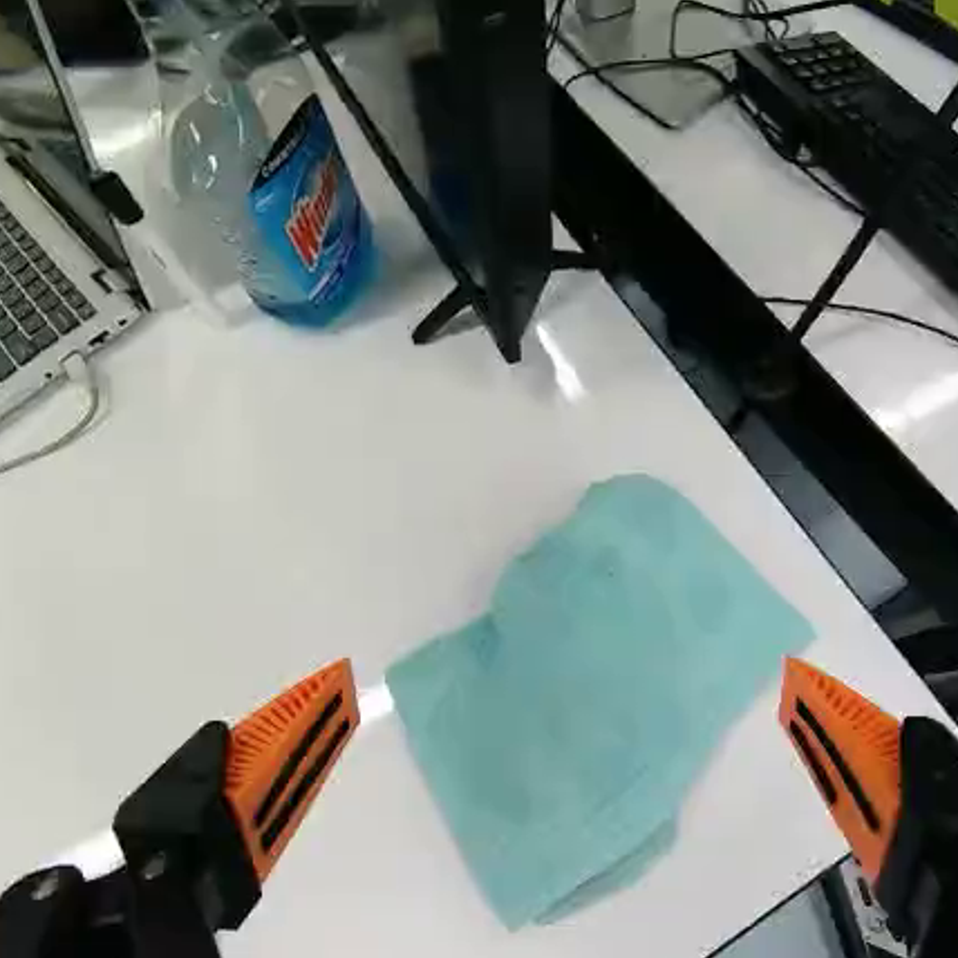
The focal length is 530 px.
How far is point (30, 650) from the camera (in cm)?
32.8
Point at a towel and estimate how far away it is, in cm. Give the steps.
Pixel: (571, 712)
Edges: (452, 829), (745, 562)
Span in pixels = √((745 − 452)² + (829 − 562)²) = 396 px
Physical span ≈ 22.8 cm
Depth = focal length × physical span ÷ span in pixels = 530 × 22.8 ÷ 396 = 30.5 cm
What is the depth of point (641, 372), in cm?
39.1
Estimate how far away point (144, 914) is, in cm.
9.4
